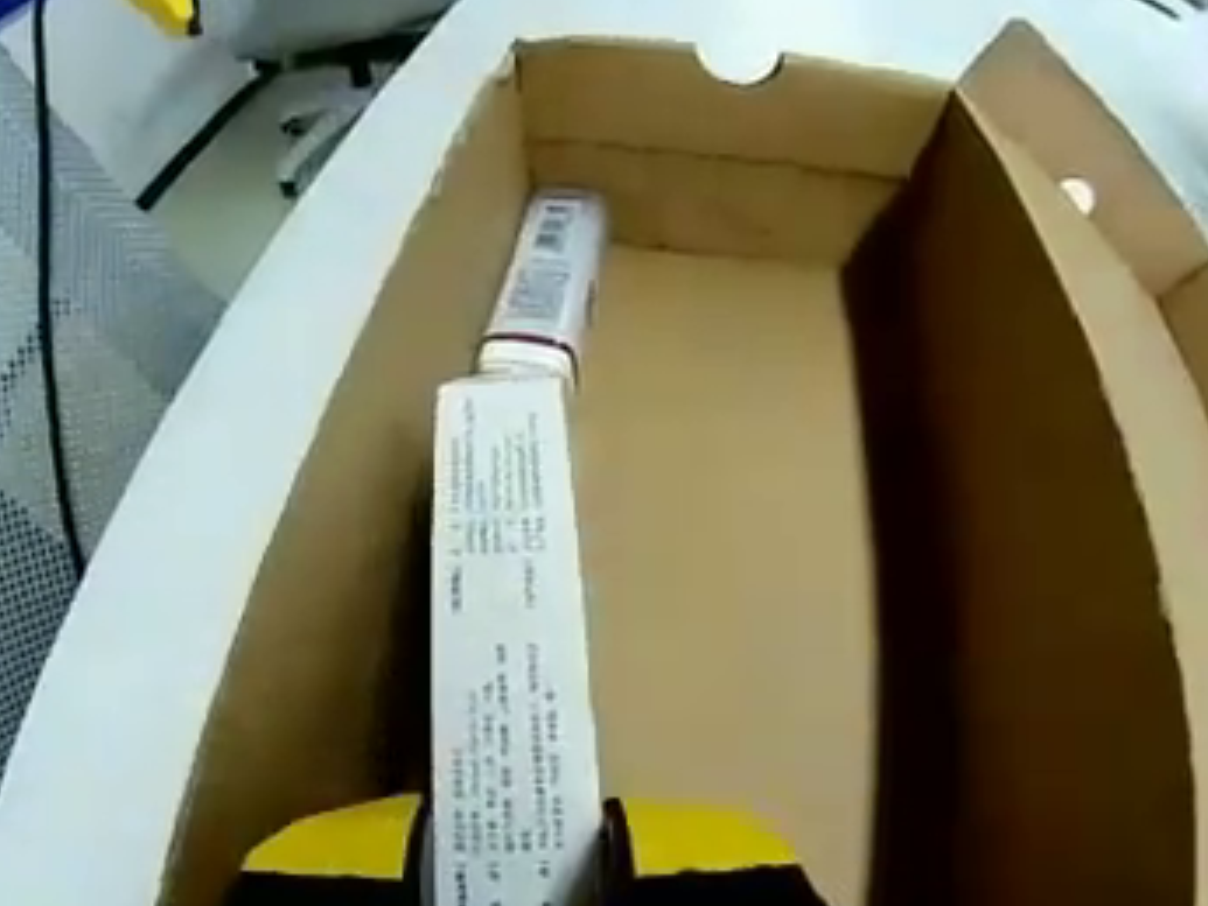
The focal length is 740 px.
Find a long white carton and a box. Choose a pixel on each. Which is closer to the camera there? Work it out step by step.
Long white carton: pixel (509, 680), depth ≈ 12.5 cm
Box: pixel (971, 592), depth ≈ 16.1 cm
Depths: 12.5 < 16.1
Closer to the camera: long white carton
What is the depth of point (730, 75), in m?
0.37
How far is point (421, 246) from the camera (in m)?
0.17
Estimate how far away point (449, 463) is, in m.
0.15
